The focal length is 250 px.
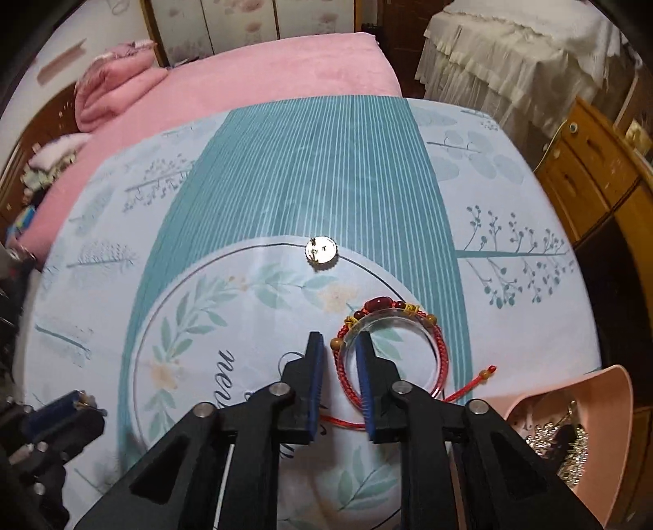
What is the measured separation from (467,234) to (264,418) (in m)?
0.164

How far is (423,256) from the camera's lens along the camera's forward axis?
0.151 meters

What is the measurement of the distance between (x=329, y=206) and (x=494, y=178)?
0.157 metres

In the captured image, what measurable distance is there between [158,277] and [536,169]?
1061mm

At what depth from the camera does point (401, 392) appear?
3.02 inches

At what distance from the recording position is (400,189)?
0.176 metres

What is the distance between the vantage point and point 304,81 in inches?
21.80

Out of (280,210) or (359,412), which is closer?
(359,412)

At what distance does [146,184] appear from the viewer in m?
0.202

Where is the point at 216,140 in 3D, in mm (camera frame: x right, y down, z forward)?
(-136, -157, 224)

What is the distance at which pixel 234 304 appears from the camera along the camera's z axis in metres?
0.140

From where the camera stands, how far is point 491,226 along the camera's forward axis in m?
0.161

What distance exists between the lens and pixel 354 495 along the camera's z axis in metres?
0.093

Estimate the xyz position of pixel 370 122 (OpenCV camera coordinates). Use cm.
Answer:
(3.4, -16.5, 22.1)

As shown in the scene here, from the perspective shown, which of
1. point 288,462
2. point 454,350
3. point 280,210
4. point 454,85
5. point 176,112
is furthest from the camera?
point 454,85

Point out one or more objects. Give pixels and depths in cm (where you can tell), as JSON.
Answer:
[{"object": "bracelet", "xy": [408, 321]}, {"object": "pink basket", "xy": [579, 391]}, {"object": "round gold brooch", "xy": [320, 253], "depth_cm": 14.9}]

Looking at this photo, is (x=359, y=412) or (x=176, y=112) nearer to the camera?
(x=359, y=412)

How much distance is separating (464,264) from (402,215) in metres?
0.054
